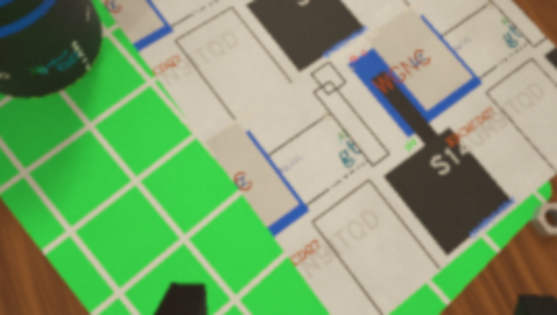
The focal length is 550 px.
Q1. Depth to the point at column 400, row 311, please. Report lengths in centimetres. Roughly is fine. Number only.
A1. 28

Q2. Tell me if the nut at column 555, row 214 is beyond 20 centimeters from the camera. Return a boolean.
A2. True

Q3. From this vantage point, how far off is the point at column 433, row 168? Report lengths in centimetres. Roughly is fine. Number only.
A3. 30

